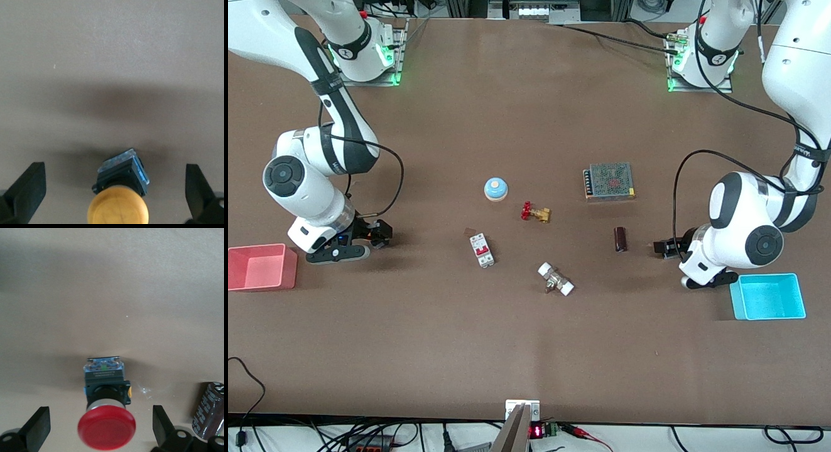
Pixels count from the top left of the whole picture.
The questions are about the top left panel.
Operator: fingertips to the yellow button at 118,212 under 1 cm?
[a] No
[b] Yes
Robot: [a] No
